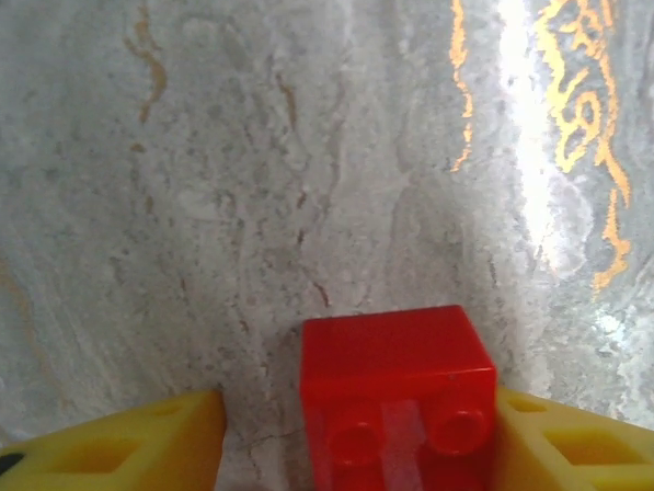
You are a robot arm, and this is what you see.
What depth would a depth sensor at the camera report for pixel (569,364)? Use a full sentence. From the look of it, pixel (569,364) is 90 mm from the camera.
Check which of pixel (146,389) and pixel (469,99) is farther from the camera. Use a full sentence. Between pixel (146,389) and pixel (469,99), the greater distance from the camera belongs to pixel (146,389).
Work out how far the red brick at (399,369) is from the camera's viewpoint. Tell me briefly. The depth at the red brick at (399,369) is 67 mm.
